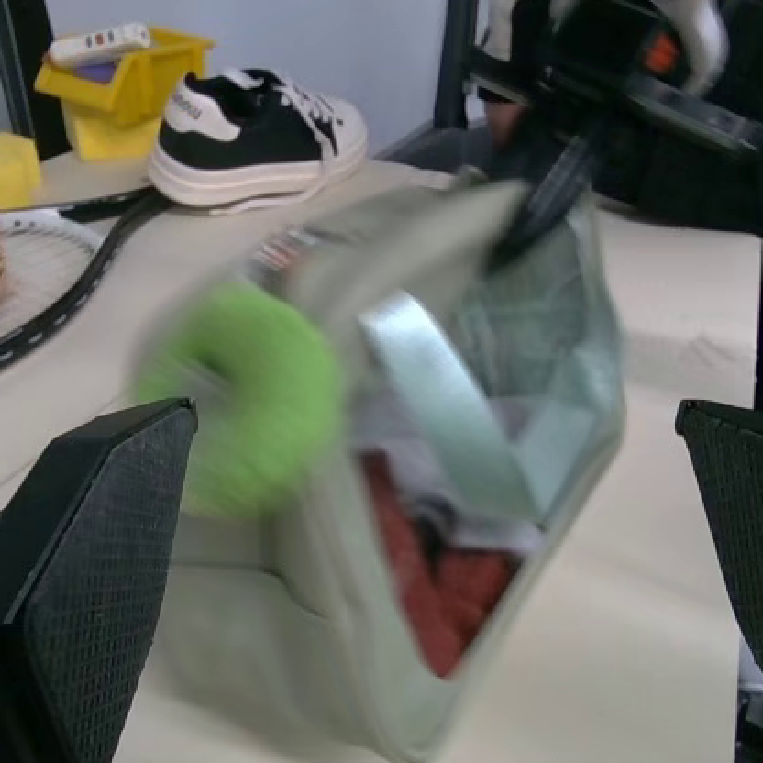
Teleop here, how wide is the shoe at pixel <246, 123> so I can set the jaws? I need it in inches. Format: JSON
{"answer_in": 5.3}

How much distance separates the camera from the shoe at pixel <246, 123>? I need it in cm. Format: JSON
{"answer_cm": 67.2}

